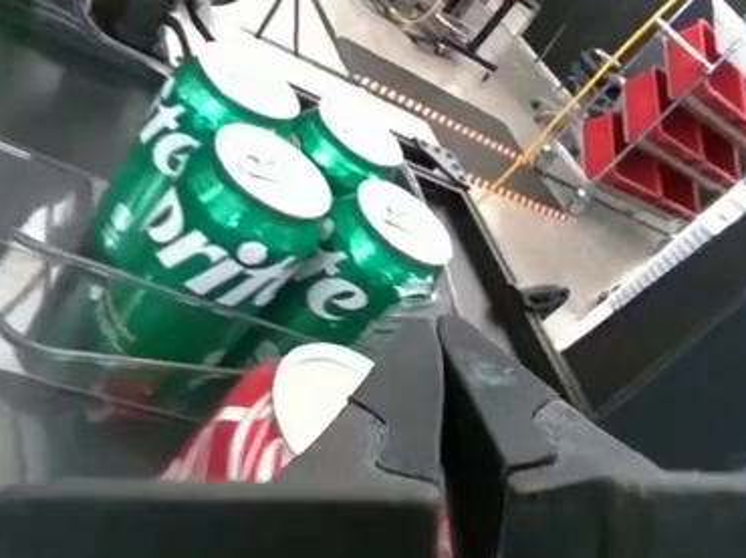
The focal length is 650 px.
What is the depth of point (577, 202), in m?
3.763
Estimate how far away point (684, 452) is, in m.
1.302
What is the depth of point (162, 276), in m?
0.268
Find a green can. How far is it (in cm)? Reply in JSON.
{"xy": [216, 93], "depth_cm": 29.4}
